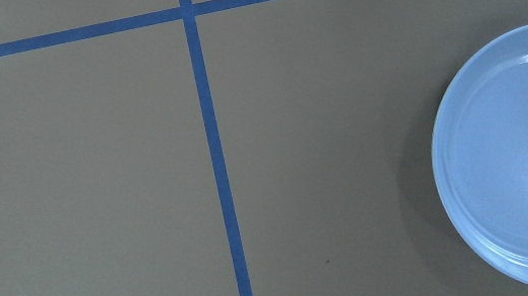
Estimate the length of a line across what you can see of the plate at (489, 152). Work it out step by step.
True size ~ 15.3 cm
Edge pixels: (479, 50), (479, 256)
Size in pixels = 256 - 50 = 206 px
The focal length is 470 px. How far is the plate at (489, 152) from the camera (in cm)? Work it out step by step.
Distance from the camera = focal length * true size / size in pixels = 470 * 15.3 / 206 = 34.9 cm
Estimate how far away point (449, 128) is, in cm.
36.3
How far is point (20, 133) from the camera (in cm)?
37.8
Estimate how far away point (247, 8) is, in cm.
38.0
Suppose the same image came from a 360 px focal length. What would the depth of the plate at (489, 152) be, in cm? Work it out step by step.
Distance from the camera = focal length * true size / size in pixels = 360 * 15.3 / 206 = 26.7 cm
